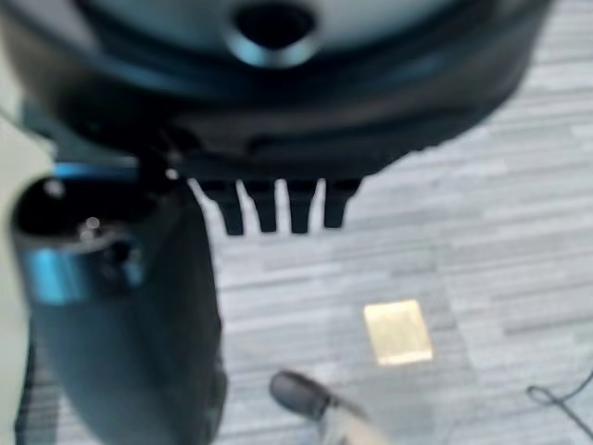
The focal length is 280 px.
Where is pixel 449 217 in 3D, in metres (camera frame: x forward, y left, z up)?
(0.654, -0.360, 0.034)

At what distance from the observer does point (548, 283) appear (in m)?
0.596

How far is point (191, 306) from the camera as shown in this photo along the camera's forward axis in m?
0.068

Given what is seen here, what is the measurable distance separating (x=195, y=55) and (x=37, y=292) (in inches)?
1.89

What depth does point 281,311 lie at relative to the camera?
59.2 centimetres

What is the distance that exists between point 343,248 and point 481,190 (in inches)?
14.60

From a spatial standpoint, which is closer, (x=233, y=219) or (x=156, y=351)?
(x=156, y=351)

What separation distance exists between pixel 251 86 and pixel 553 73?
1.162 meters

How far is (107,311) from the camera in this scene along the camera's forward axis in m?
0.052

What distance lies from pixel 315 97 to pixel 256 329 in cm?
59.1

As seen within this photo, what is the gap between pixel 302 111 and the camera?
0.153 feet

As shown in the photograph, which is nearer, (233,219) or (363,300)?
(233,219)

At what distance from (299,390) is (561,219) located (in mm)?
700

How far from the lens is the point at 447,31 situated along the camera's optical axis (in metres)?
0.042

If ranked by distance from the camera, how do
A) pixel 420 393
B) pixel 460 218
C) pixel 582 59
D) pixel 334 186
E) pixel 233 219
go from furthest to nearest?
1. pixel 582 59
2. pixel 460 218
3. pixel 420 393
4. pixel 233 219
5. pixel 334 186

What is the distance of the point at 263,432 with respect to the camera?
52.4cm

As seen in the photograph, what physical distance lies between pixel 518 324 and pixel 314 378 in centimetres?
42.8

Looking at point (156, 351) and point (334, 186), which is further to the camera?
point (334, 186)

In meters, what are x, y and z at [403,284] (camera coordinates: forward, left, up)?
(0.602, -0.232, -0.112)

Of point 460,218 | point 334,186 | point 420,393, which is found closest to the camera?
point 334,186

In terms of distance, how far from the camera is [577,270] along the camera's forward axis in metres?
0.604

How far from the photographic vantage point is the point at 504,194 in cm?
67.3

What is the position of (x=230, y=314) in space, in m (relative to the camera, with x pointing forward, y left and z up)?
(0.595, 0.140, -0.176)
